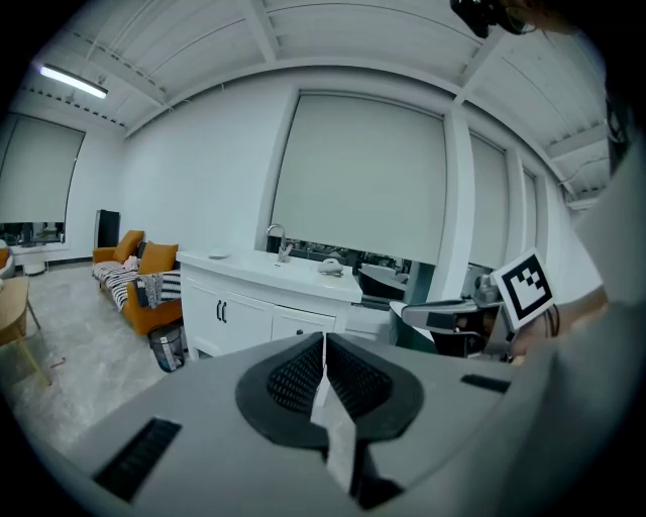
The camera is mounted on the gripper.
Check whether the distance from the camera to the cabinet @ (x=252, y=298) is below 40 centimeters. Reply YES or NO.
NO.
What's the length of the vector from the surface at (x=427, y=252) to the surface at (x=243, y=227) (cm)? Leave out the unit.
160.5
What is the distance between the camera and the surface at (x=384, y=123) (cm)? Leave out the unit.
114.3
